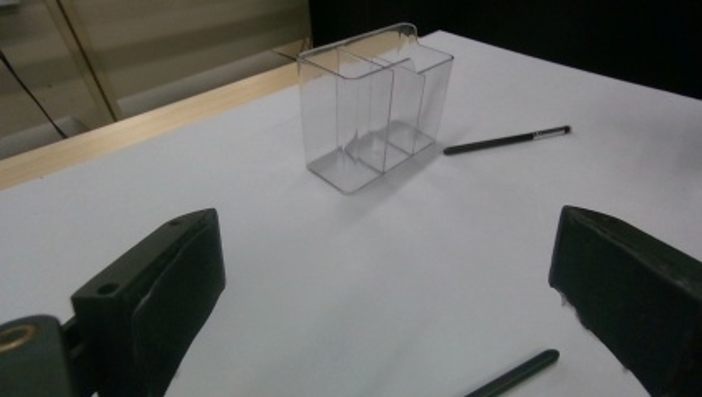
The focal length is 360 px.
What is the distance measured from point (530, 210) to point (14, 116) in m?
1.444

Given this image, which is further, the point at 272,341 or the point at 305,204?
the point at 305,204

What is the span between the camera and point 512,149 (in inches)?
13.93

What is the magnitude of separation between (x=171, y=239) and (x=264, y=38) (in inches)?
67.10

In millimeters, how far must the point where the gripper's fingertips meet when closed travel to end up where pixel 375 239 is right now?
151

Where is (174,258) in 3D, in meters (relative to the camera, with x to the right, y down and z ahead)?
(-0.035, 0.012, 0.071)

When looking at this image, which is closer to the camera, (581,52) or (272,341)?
(272,341)

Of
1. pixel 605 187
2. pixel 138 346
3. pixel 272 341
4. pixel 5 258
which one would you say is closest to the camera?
pixel 138 346

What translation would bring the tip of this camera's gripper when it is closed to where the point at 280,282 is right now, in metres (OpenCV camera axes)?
(-0.056, 0.047, 0.120)

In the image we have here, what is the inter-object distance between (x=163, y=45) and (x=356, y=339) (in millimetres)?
1443

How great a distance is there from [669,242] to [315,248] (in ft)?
0.865

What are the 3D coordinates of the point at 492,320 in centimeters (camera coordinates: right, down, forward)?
(8.5, 7.3, 21.6)

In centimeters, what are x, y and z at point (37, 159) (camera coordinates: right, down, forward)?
(-31.9, -4.0, 36.2)

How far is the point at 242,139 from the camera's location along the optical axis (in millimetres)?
356

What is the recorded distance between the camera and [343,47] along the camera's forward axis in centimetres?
28.4

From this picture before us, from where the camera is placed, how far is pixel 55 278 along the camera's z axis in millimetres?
230

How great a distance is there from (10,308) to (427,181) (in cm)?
30.0

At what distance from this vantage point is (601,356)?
0.658ft

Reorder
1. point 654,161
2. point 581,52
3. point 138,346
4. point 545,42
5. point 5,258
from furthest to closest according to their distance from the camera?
1. point 545,42
2. point 581,52
3. point 654,161
4. point 5,258
5. point 138,346

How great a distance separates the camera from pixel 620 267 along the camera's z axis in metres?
0.071

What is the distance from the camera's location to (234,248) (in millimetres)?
253

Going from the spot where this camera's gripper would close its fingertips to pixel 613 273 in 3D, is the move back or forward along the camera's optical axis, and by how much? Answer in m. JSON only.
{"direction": "back", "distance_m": 0.041}

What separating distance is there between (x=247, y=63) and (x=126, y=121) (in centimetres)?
127.1

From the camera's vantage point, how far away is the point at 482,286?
0.766 ft

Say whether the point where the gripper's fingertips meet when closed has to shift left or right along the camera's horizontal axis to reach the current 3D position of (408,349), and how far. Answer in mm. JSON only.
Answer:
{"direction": "right", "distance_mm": 22}

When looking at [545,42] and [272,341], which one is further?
[545,42]

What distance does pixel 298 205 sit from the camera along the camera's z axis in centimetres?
28.7
